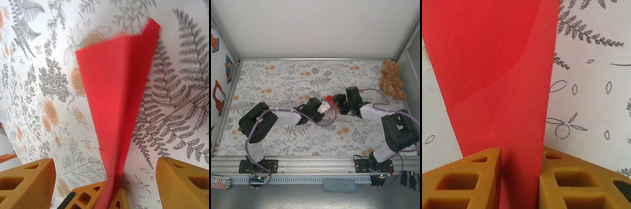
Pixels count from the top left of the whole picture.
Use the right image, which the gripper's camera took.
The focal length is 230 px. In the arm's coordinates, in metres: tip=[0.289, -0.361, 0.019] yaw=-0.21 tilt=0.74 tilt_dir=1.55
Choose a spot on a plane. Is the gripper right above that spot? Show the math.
Plane: at (497, 39)
Where the gripper would land: (516, 157)
Error right in the picture ~ -0.010 m
Error up in the picture ~ 0.055 m
Picture right, in the arm's axes = (cos(yaw), sin(yaw)) = (cos(-0.21), sin(-0.21)) = (0.978, -0.208)
Picture up, in the arm's axes = (-sin(yaw), cos(yaw)) = (0.208, 0.978)
Move = error right * picture right + error up * picture up = -0.010 * (0.978, -0.208) + 0.055 * (0.208, 0.978) = (0.002, 0.056) m
New position = tip + move = (0.289, -0.361) + (0.002, 0.056) = (0.291, -0.305) m
Length of the move = sqrt(0.002**2 + 0.056**2) = 0.056 m
Lined up (within 0.02 m)? 0.056 >= 0.02, so no
